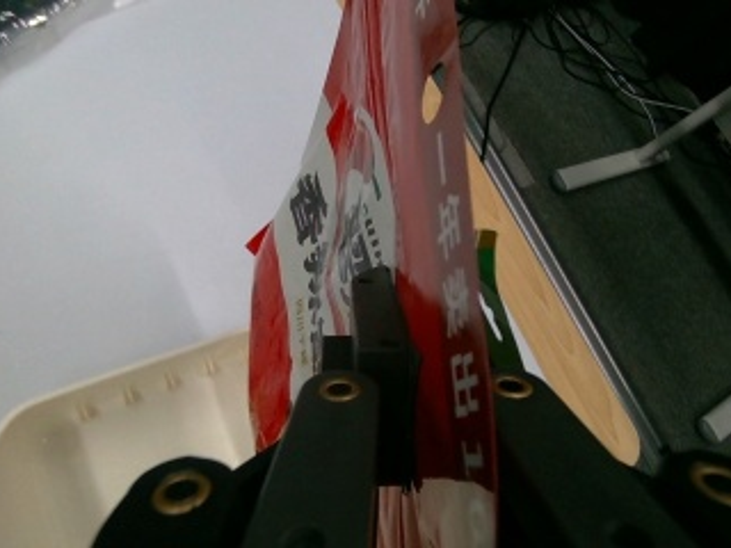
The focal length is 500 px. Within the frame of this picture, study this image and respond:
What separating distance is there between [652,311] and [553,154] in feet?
1.773

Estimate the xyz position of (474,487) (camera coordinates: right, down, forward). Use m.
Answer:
(0.014, 0.029, 0.066)

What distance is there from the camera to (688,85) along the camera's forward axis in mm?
1780

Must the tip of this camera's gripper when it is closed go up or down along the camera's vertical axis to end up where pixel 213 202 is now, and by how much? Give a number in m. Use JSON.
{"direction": "up", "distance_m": 0.061}

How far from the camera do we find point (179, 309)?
1.109ft

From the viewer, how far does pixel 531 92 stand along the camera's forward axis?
62.38 inches

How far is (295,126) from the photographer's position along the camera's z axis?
16.61 inches

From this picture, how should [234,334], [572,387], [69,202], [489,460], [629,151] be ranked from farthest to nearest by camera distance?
[629,151] → [572,387] → [69,202] → [234,334] → [489,460]

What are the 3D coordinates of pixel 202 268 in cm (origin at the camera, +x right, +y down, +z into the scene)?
(-11.7, -0.4, 35.4)

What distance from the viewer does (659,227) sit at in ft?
5.120

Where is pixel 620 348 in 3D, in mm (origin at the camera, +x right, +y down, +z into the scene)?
(687, 201, 1354)

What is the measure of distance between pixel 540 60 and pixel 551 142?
328mm

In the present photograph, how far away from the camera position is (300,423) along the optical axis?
6.5 centimetres

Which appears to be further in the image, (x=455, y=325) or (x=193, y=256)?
(x=193, y=256)

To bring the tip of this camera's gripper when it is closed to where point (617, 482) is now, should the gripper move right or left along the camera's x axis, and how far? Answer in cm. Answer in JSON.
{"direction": "right", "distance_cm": 2.2}

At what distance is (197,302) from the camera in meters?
0.344

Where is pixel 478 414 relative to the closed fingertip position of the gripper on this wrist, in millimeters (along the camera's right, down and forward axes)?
(9, 12, -47)

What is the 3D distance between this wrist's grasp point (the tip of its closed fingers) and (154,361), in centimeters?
20.6

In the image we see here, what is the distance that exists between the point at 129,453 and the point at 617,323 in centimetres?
136.9

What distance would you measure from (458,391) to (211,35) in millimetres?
443

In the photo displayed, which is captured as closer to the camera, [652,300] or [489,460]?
[489,460]

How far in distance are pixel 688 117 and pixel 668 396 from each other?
0.783 metres

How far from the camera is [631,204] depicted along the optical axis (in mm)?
1554

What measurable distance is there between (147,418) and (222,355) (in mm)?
60

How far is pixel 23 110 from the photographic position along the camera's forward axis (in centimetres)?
34.6

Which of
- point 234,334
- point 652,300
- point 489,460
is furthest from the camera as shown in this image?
point 652,300

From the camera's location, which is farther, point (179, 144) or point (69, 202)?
point (179, 144)
